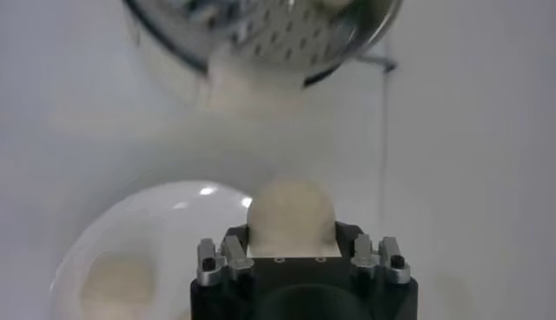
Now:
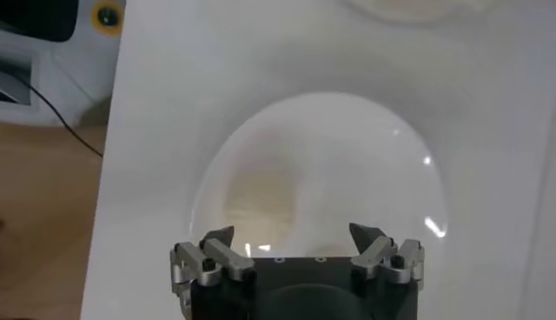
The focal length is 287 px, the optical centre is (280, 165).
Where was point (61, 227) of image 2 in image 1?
out of view
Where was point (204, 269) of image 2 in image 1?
on the gripper
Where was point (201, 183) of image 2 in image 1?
[63, 263]
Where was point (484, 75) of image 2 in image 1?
[334, 124]
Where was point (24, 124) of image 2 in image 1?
out of view
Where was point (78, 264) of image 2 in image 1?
out of view
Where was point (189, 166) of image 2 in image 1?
[53, 247]
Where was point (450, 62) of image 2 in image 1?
[302, 117]
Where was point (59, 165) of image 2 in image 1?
out of view
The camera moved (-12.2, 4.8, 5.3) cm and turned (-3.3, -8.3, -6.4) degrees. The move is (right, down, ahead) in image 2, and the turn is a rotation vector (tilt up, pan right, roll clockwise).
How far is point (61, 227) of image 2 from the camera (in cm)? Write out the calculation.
In image 1: out of view, so can't triangulate
Depth ≈ 79.1 cm
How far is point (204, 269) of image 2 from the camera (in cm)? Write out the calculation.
In image 1: it moves with the camera, so can't triangulate
Depth ≈ 14.9 cm
